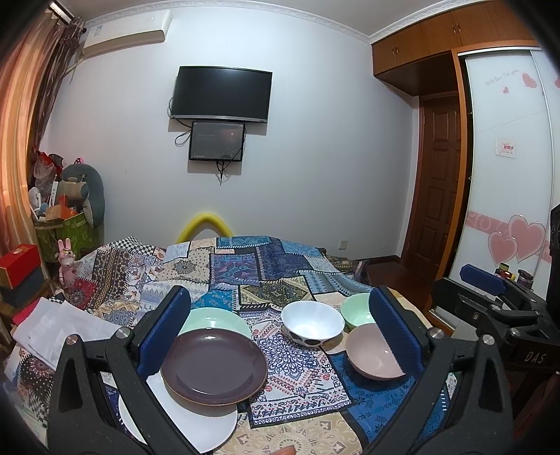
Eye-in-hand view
Between the point at (195, 354) and the brown plate at (214, 368), the distance is 1.9 inches.
The point at (230, 334) and the point at (329, 232) sit about 67.0 inches from each other.
The distance between the lens and the brown plate at (214, 368) is 12.5 inches.
In this image, the depth of the point at (329, 232) is roughly 78.5 inches.
Of the point at (382, 184) and the point at (284, 184), the one with the larger depth is the point at (382, 184).
Of the point at (338, 383) and the point at (151, 136), nearest the camera position is the point at (338, 383).
Of the point at (195, 354) and the point at (230, 334), nearest the camera position is the point at (195, 354).
